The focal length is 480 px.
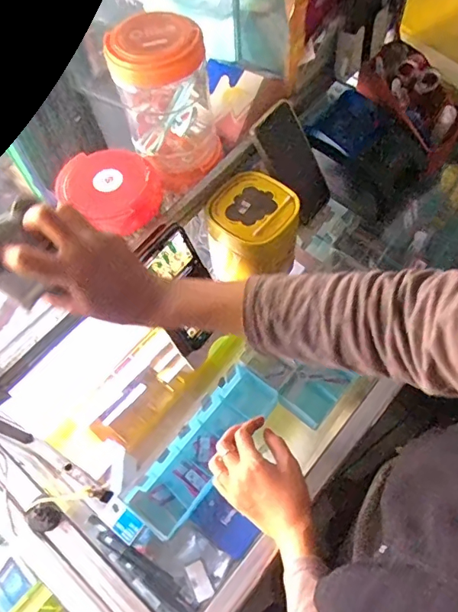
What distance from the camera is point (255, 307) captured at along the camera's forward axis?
0.420m

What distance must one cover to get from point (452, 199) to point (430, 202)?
0.038 meters

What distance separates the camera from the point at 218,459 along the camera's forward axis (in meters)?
0.563

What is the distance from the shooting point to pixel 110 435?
92.4 cm

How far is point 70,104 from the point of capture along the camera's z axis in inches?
48.01

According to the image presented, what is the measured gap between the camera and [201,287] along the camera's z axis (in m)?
0.451

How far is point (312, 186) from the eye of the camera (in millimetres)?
711

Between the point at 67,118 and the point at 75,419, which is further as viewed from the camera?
the point at 67,118

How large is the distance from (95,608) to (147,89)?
57.7cm

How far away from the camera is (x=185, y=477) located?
2.385 feet

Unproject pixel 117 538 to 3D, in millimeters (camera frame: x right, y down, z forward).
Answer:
(-159, 331, 682)

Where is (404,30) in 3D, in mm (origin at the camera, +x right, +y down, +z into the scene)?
(301, -474, 838)

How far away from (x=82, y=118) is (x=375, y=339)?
1.112 metres

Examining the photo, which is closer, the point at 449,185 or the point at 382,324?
the point at 382,324

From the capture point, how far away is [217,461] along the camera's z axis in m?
0.564

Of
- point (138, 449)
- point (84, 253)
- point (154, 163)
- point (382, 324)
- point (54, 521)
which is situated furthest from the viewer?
point (138, 449)

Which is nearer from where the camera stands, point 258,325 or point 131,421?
point 258,325

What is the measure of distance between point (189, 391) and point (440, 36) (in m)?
0.786

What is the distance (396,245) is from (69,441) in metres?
0.714

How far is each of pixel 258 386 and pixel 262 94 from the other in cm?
43.7

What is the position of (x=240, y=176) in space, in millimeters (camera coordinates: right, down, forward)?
(16, -171, 639)

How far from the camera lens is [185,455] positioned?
74.2 centimetres

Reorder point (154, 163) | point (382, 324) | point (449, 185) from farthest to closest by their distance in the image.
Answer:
point (449, 185), point (154, 163), point (382, 324)
